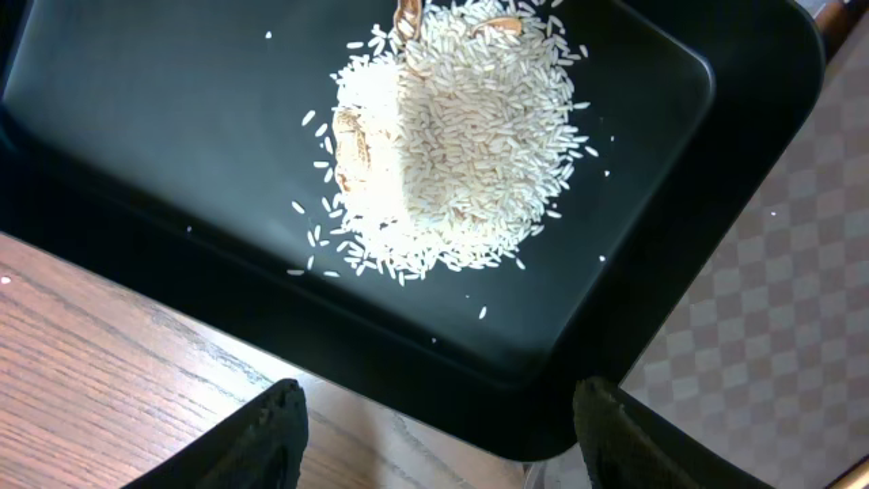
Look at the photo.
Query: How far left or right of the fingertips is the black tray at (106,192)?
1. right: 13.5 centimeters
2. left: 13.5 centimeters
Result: 2. left: 13.5 centimeters
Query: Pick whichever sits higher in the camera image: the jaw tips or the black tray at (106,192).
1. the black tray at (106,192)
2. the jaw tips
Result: 1. the black tray at (106,192)
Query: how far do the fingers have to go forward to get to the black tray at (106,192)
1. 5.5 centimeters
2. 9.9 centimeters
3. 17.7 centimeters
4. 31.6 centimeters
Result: 2. 9.9 centimeters
